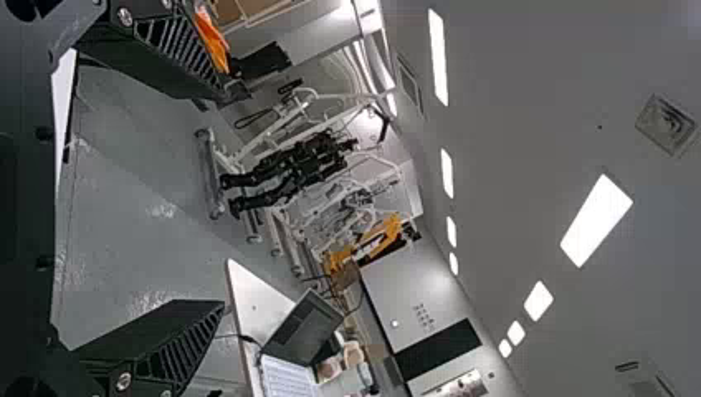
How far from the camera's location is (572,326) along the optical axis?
4.10 metres

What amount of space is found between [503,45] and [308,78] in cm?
330.4

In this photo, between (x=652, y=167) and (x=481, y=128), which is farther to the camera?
(x=481, y=128)

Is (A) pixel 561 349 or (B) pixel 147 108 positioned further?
(A) pixel 561 349

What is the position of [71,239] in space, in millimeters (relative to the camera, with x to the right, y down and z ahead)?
(-1246, 185, 1560)

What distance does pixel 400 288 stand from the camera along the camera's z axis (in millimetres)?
7701

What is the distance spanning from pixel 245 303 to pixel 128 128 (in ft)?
6.30

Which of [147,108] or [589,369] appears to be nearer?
[147,108]

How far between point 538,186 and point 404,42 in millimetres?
2818

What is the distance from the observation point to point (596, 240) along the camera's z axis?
9.121ft

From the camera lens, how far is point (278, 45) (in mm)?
5188

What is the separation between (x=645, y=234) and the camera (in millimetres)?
2325

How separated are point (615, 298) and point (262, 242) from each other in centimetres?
333.9

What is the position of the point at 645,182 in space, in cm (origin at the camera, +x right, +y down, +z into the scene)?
(172.7, -8.4, 212.3)

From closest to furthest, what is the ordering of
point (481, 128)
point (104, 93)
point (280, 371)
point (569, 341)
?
point (280, 371), point (104, 93), point (481, 128), point (569, 341)

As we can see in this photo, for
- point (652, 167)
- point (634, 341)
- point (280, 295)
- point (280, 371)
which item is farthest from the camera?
point (634, 341)

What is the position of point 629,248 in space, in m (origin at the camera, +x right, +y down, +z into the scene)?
(1.969, 0.376, 2.567)

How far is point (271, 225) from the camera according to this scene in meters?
4.32

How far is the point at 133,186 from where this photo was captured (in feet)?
7.05

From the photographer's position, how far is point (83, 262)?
1.56 meters

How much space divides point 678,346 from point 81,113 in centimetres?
419.1

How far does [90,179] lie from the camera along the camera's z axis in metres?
1.83

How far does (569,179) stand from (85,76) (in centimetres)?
352.3
